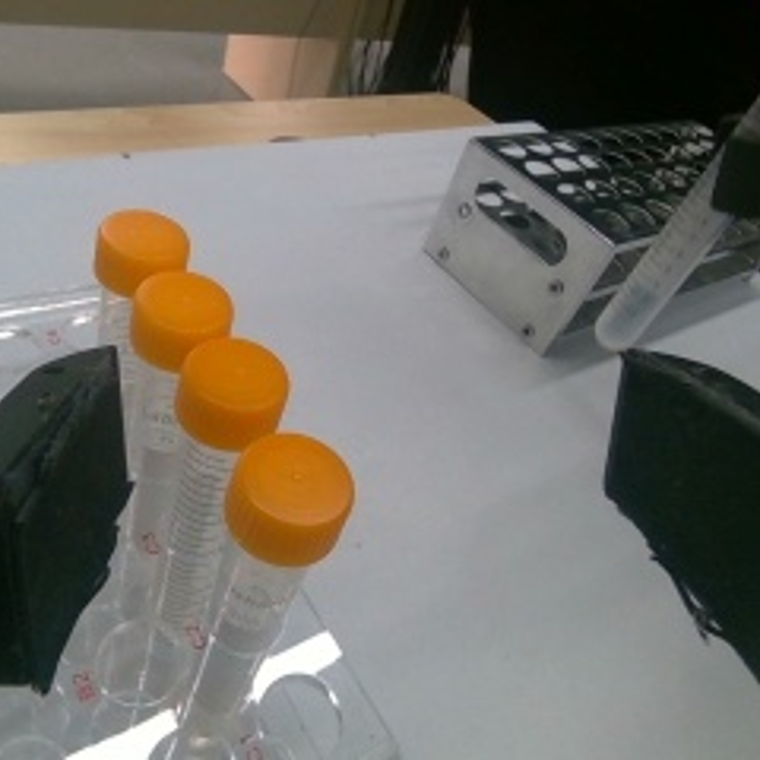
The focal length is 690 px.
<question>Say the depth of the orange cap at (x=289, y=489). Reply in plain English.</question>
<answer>Around 4 inches.</answer>
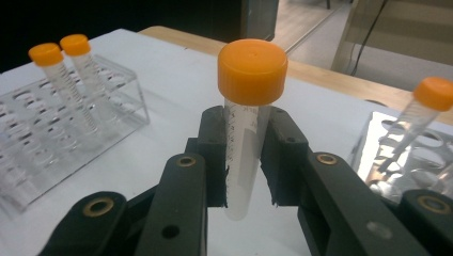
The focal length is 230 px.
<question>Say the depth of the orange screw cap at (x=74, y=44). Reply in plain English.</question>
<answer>Around 8 inches.</answer>
